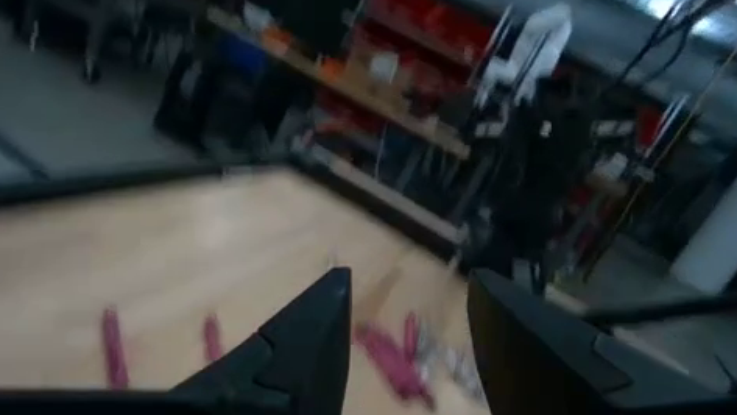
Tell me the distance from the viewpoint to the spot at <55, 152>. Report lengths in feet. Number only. 7.5
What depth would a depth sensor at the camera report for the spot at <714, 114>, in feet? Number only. 13.9
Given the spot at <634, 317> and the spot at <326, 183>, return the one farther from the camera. spot at <326, 183>
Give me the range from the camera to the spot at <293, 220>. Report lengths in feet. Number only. 2.1
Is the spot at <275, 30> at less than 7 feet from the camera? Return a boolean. false
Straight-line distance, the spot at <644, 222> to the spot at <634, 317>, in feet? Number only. 14.5
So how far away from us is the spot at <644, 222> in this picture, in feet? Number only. 15.0
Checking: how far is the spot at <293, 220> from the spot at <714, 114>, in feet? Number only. 15.7
